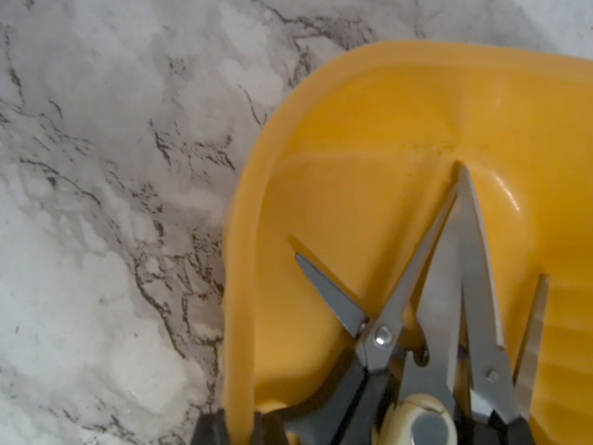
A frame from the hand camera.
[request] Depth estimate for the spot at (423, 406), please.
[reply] approx. 14.2 cm
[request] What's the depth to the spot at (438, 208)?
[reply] approx. 17.5 cm
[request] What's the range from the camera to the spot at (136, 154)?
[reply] approx. 13.9 cm
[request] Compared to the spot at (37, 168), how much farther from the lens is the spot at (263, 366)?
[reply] approx. 2.5 cm
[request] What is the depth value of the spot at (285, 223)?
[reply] approx. 15.5 cm
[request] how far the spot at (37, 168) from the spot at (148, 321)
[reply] approx. 6.5 cm
